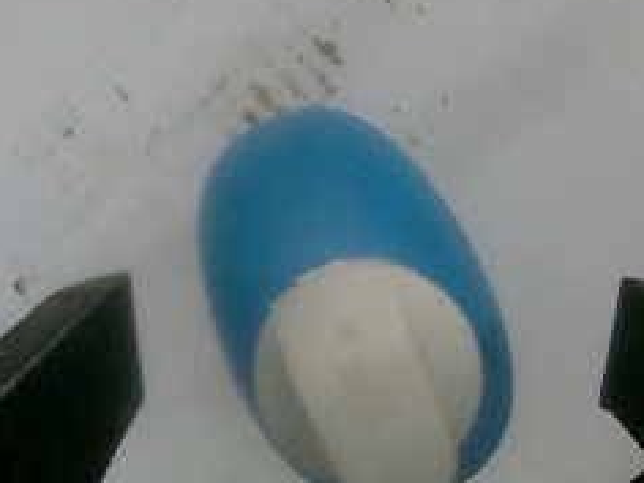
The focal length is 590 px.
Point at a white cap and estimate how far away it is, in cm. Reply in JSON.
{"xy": [367, 361], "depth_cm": 7.6}
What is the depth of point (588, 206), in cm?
26.2
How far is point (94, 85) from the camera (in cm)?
27.0
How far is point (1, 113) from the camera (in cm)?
27.4
